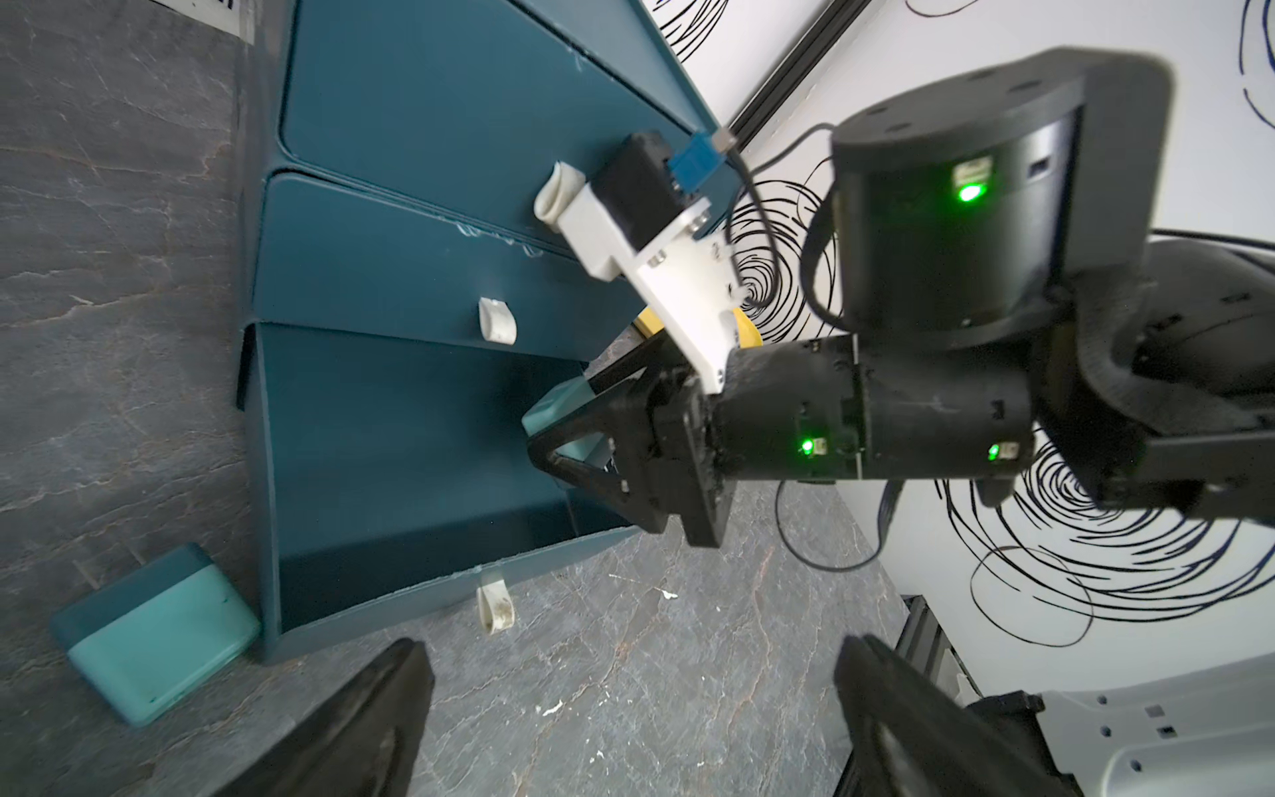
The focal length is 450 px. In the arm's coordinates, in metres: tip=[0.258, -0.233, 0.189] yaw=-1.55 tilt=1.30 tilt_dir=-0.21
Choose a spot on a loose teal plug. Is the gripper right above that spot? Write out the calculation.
Loose teal plug: pixel (155, 631)
Where the gripper would land: (378, 754)
Offset right in the image ~ -0.093 m
Offset up in the image ~ 0.026 m
Image right, in the arm's axes = (cos(yaw), sin(yaw)) = (cos(-1.55), sin(-1.55)) = (0.021, -1.000)
Image up, in the arm's axes = (-sin(yaw), cos(yaw)) = (1.000, 0.021)
Move = offset right * image right + offset up * image up = -0.093 * (0.021, -1.000) + 0.026 * (1.000, 0.021) = (0.024, 0.094) m
Goal = tip + move = (0.258, -0.233) + (0.024, 0.094) = (0.282, -0.139) m
Length of the move = sqrt(0.024**2 + 0.094**2) = 0.097 m
Lined up (within 0.02 m)? 0.097 >= 0.02, so no
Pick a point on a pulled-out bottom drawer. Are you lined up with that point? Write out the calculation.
Pulled-out bottom drawer: pixel (414, 483)
Where the gripper would land: (378, 754)
Offset right in the image ~ -0.024 m, ignoring height (the point only appears right of the landing spot because of the viewpoint)
Offset up in the image ~ 0.123 m
Image right, in the arm's axes = (cos(yaw), sin(yaw)) = (cos(-1.55), sin(-1.55)) = (0.021, -1.000)
Image up, in the arm's axes = (-sin(yaw), cos(yaw)) = (1.000, 0.021)
Move = offset right * image right + offset up * image up = -0.024 * (0.021, -1.000) + 0.123 * (1.000, 0.021) = (0.122, 0.027) m
Goal = tip + move = (0.258, -0.233) + (0.122, 0.027) = (0.380, -0.206) m
Length of the move = sqrt(0.122**2 + 0.027**2) = 0.125 m
Lined up (within 0.02 m)? 0.125 >= 0.02, so no
